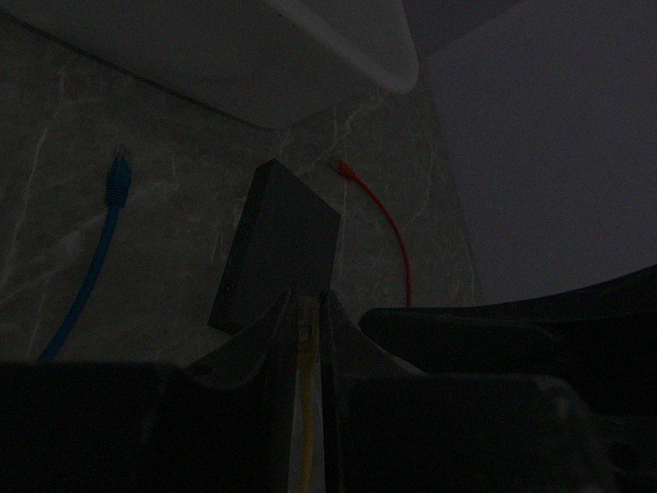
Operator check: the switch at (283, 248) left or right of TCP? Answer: left
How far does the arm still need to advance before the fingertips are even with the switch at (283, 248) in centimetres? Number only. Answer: 13.9
